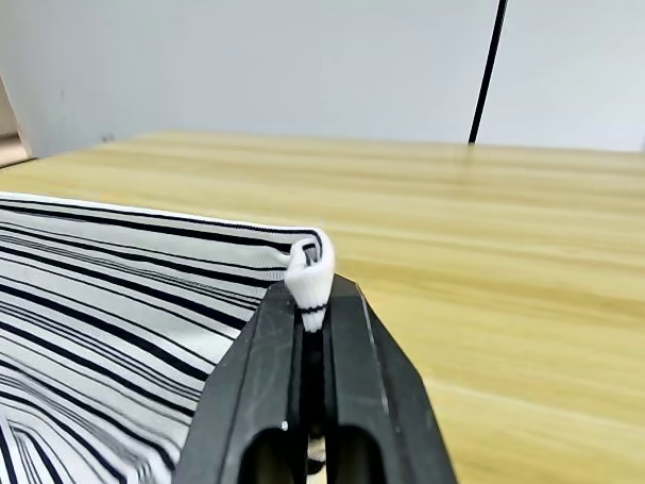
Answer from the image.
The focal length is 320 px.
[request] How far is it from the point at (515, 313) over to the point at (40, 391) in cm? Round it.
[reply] 32 cm
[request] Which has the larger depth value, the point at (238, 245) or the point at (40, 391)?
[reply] The point at (40, 391)
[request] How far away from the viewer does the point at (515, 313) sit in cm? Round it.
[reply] 26 cm
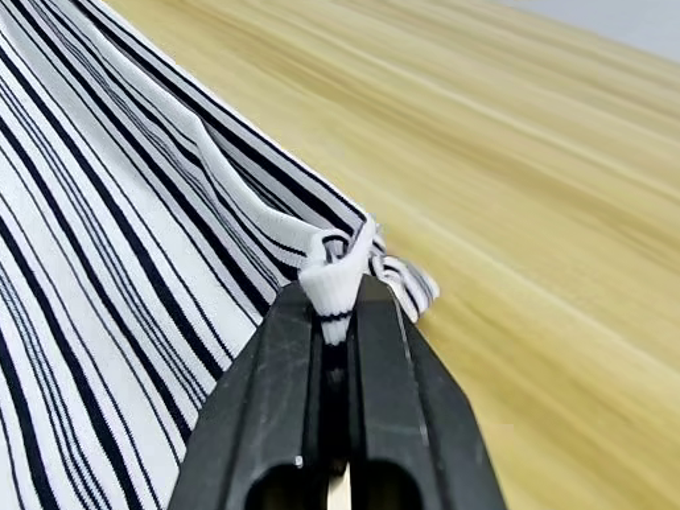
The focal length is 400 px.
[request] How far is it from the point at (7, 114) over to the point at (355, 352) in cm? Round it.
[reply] 27 cm
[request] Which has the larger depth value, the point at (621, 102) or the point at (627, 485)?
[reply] The point at (621, 102)
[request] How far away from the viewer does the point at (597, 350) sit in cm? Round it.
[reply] 20 cm
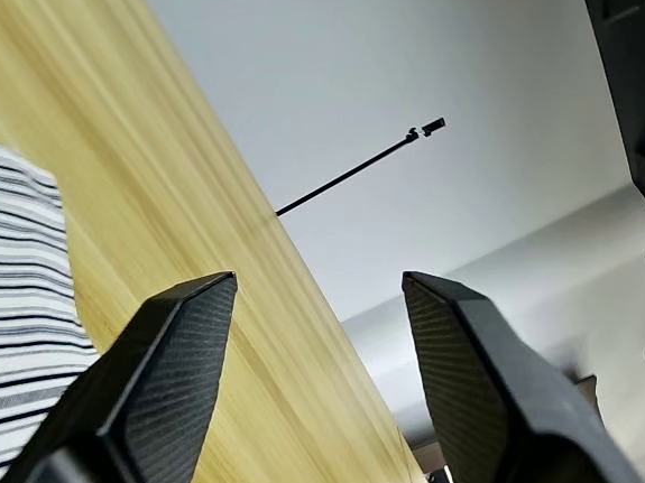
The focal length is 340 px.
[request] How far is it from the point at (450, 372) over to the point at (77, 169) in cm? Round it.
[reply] 35 cm
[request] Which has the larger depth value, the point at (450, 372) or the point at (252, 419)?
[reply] The point at (252, 419)
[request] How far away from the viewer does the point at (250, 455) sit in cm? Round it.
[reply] 33 cm
